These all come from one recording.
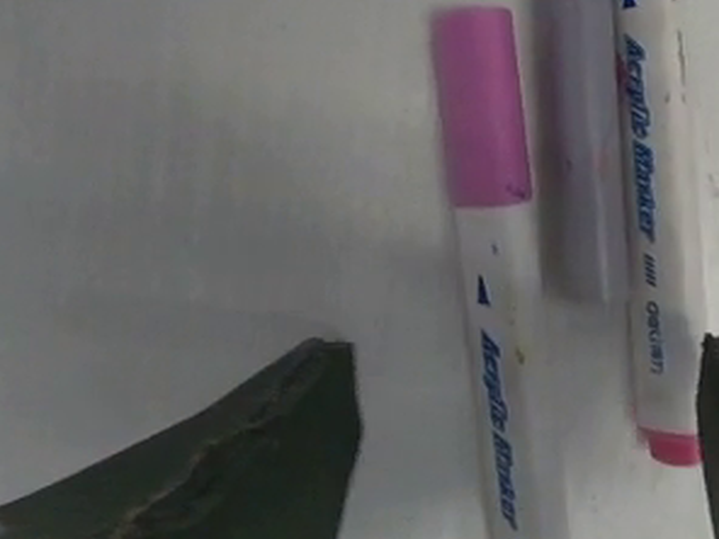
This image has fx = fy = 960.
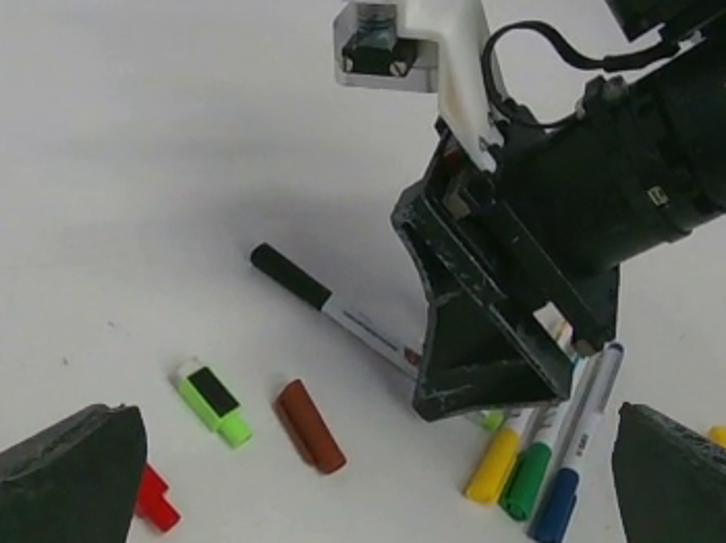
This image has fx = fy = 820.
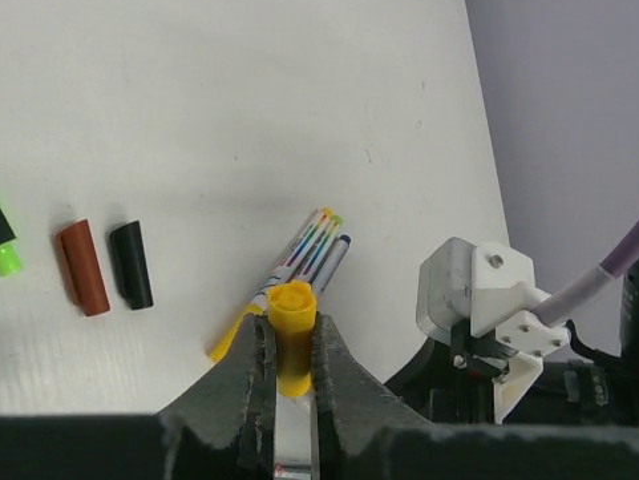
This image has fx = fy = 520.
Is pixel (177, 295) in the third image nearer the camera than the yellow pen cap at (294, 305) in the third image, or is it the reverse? The yellow pen cap at (294, 305) in the third image.
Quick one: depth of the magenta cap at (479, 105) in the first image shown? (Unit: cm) 14.4 centimeters.
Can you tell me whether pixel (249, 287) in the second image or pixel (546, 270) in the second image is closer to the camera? Pixel (546, 270) in the second image.
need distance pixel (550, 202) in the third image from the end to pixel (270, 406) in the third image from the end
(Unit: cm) 6.1 centimeters.
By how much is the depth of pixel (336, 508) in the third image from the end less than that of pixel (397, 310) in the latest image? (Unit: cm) 28.7 centimeters.
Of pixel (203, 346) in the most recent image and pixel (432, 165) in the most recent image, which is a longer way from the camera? Pixel (432, 165) in the most recent image.
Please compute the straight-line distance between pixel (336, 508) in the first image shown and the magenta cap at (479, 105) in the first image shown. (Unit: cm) 6.3 centimeters.
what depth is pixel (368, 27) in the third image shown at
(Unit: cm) 47.2 centimeters.
